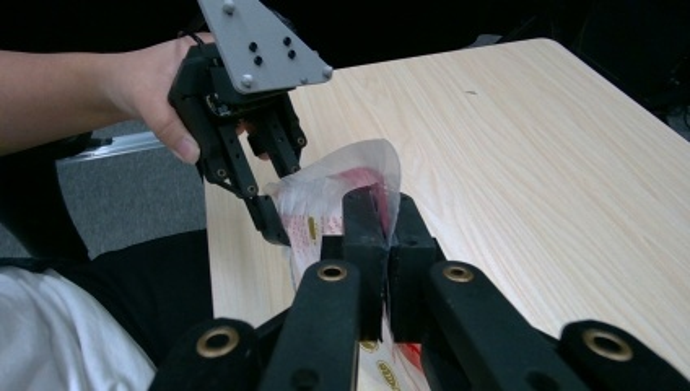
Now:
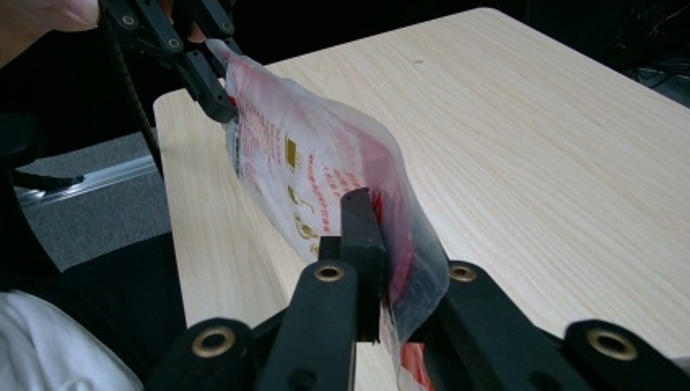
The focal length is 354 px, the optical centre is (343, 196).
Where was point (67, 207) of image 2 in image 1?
[94, 168]
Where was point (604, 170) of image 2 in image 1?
[650, 243]
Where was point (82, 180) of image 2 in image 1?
[110, 142]
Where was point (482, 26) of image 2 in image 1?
[542, 61]
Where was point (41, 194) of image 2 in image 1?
hidden
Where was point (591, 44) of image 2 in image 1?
[640, 76]
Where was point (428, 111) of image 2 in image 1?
[476, 150]
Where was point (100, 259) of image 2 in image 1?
[135, 249]
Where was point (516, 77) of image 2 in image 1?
[569, 125]
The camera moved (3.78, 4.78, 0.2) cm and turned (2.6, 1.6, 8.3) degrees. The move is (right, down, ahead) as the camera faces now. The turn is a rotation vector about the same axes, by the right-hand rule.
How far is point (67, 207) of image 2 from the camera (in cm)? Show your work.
Same point in image 1: (94, 168)
Lens distortion: small
With the camera's turn undone = (94, 168) rotated by (-2.6, -1.6, -8.3) degrees = (79, 221)
Disparity in y = 221 − 207 = 14 px
Pixels from centre = 221 − 196 = 25 px
Depth = (focal length × move down − pixels from centre × move ahead) ÷ disparity = (354 × 4.78 − 25 × 0.2) ÷ 14 = (1692.12 − 5) ÷ 14 = 1687.12 ÷ 14 = 120.5 cm
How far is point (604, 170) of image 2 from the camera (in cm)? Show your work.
Same point in image 1: (650, 243)
Lens distortion: small
With the camera's turn undone = (650, 243) rotated by (-2.6, -1.6, -8.3) degrees = (639, 215)
Disparity in y = 215 − 170 = 45 px
Pixels from centre = 215 − 196 = 19 px
Depth = (focal length × move down − pixels from centre × move ahead) ÷ disparity = (354 × 4.78 − 19 × 0.2) ÷ 45 = (1692.12 − 3.8) ÷ 45 = 1688.32 ÷ 45 = 37.5 cm
